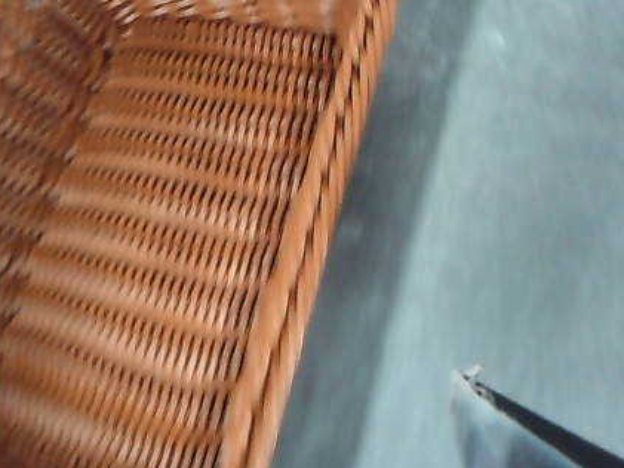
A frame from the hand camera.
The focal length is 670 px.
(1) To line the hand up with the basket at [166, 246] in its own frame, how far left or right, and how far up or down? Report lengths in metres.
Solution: The sideways and vertical offset from the gripper's axis to the basket at [166, 246] is 0.033 metres to the left and 0.035 metres down.
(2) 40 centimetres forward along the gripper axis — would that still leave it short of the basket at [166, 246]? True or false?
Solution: false
